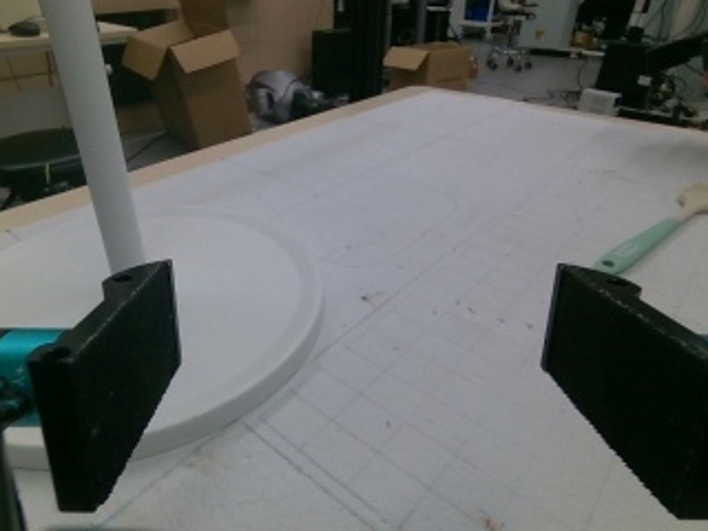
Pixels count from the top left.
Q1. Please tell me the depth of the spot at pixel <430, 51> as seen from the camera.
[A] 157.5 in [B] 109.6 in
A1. [B]

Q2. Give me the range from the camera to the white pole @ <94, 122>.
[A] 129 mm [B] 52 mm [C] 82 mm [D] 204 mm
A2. [D]

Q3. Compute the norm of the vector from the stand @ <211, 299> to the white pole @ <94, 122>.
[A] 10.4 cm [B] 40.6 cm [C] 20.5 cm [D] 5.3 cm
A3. [A]

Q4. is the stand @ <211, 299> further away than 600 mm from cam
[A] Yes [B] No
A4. [B]

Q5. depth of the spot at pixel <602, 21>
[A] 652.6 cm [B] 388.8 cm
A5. [B]

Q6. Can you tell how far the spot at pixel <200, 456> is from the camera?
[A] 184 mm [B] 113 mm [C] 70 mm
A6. [A]

